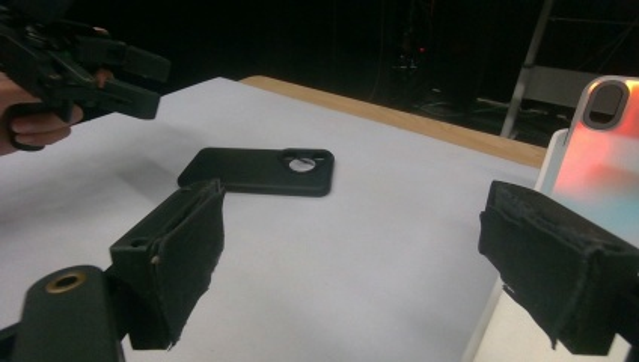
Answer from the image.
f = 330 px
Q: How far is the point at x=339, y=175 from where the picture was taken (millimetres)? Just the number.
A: 363
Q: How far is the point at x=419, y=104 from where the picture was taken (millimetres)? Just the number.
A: 2030
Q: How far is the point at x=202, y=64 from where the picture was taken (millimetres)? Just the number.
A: 1369
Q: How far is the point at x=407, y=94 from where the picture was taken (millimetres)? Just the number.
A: 1894
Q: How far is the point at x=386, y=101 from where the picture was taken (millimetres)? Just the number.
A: 1710
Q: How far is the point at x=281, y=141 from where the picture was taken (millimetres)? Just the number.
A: 433
